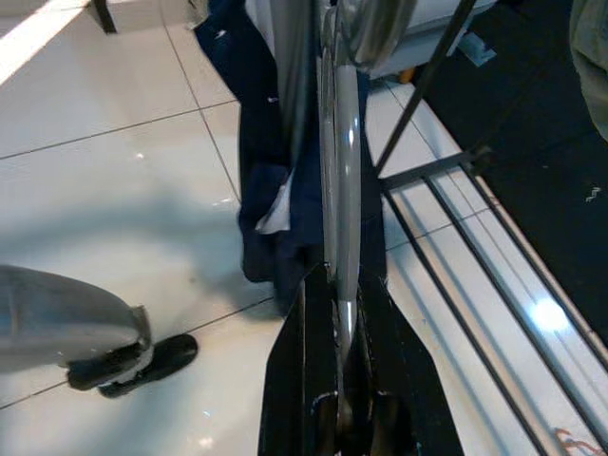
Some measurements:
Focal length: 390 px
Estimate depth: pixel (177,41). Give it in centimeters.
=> 116.5cm.
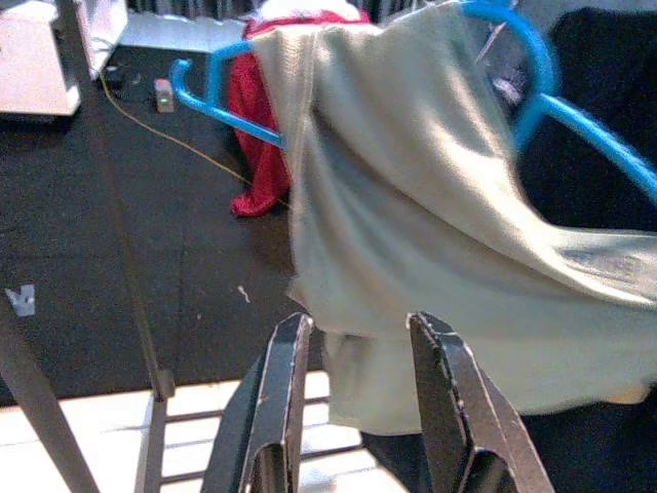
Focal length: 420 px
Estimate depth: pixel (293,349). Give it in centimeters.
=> 8.9cm.
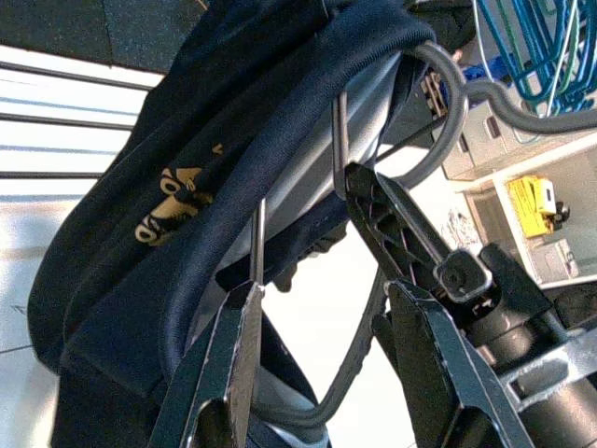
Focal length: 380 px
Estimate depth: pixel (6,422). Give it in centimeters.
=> 64.5cm.
